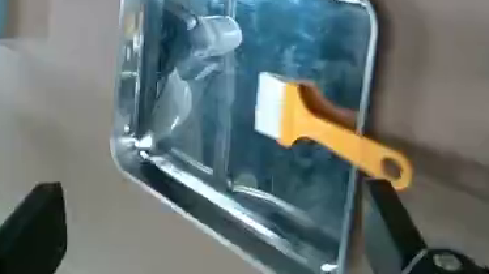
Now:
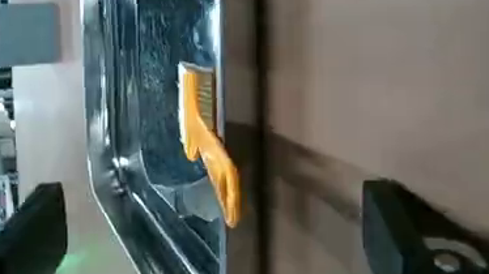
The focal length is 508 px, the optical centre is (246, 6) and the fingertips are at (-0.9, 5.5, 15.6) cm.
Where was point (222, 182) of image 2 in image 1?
[385, 162]
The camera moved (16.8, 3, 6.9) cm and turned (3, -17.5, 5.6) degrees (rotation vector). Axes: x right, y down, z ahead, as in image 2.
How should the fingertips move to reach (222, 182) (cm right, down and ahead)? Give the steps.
Match in image 1: (385, 162)
Lens distortion: small
Without the rotation = (385, 162) rotated by (-3, 17.5, -5.6) degrees = (598, 193)
Parallax in x = 598 - 222 = 376 px
Pixels from centre = 598 - 246 = 352 px
Depth = (focal length * move right - pixels from centre * move ahead) / parallax = (508 * 16.8 - 352 * 6.9) / 376 = (8534.4 - 2428.8) / 376 = 6105.6 / 376 = 16.2 cm
Right of the camera = (x - centre x) * depth / focal length = (222 - 246) * 16.2 / 508 = -0.8 cm
Down from the camera = (y - centre y) * depth / focal length = (182 - 6) * 16.2 / 508 = 5.6 cm
From the fingertips = (right, down, depth) - fingertips = (-0.8, 5.6, 16.2) - (-0.9, 5.5, 15.6) = (0.1, 0.1, 0.6) cm
Between the fingers? maybe
